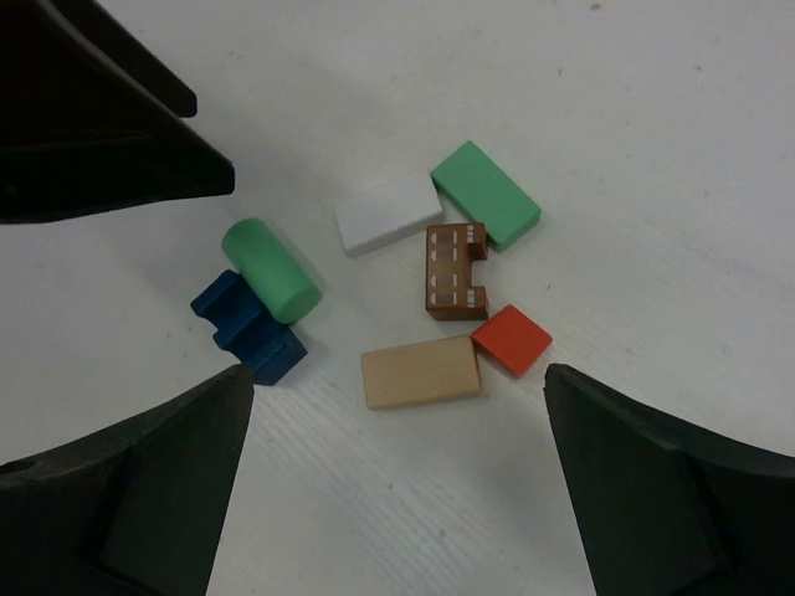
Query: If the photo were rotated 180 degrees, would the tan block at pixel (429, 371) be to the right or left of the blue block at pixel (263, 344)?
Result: Left
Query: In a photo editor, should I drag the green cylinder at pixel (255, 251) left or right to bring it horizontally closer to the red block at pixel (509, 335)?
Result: Right
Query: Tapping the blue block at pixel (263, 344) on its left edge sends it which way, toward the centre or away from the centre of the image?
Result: Toward the centre
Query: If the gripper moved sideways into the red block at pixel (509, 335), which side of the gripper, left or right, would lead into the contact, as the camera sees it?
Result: Right
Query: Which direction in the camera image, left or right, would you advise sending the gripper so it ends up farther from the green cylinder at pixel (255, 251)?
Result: Right
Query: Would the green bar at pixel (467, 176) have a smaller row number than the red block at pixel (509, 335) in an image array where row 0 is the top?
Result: Yes
